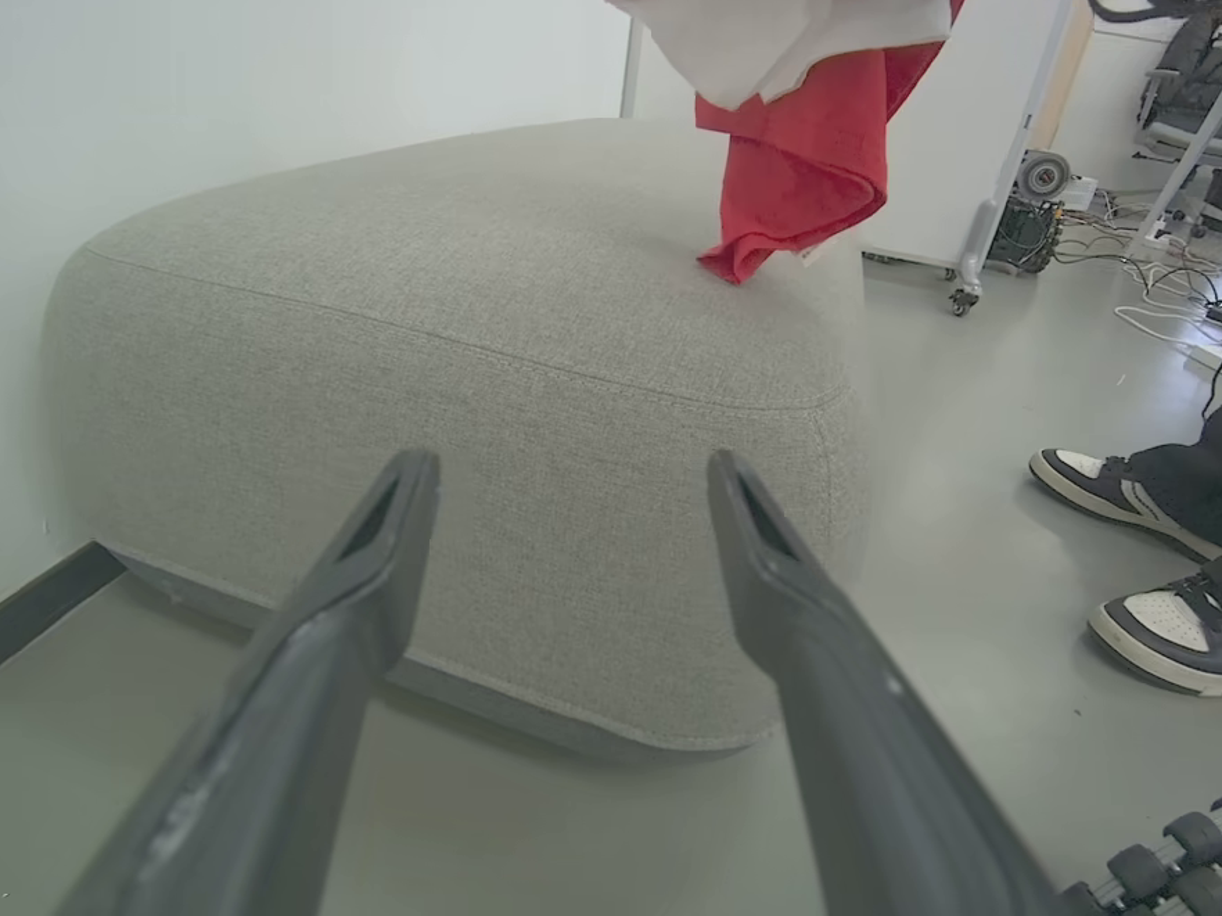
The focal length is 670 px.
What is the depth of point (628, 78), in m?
1.413
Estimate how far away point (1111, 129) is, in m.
2.988
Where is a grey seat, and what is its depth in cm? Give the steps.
Pixel: (450, 279)
Edges: (92, 240), (865, 527)
Apparent size = sqrt((865 - 92)**2 + (527 - 240)**2) = 825 px
Real size ~ 50.5 cm
Distance from the camera = focal length * real size / apparent size = 670 * 50.5 / 825 = 41.0 cm
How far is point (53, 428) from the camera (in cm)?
45.3
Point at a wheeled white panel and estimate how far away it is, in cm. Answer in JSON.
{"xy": [994, 196], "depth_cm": 149.8}
